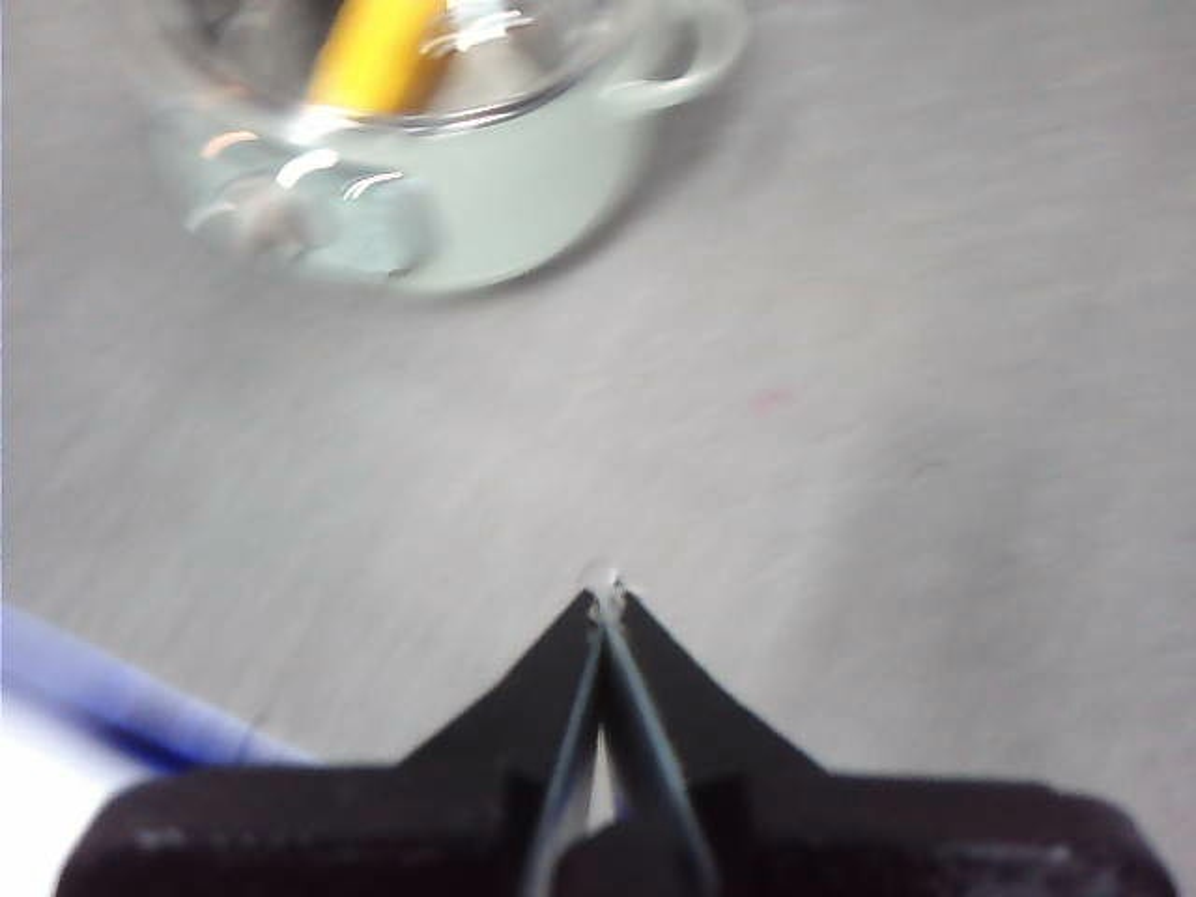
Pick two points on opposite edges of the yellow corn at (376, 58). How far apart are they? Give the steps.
Real size ≈ 7.2 cm
Opposite edges: (318, 58), (447, 58)
Size in the image = 447 - 318 = 129 px
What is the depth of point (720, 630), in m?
0.404
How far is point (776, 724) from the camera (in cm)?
39.0
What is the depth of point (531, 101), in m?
0.335
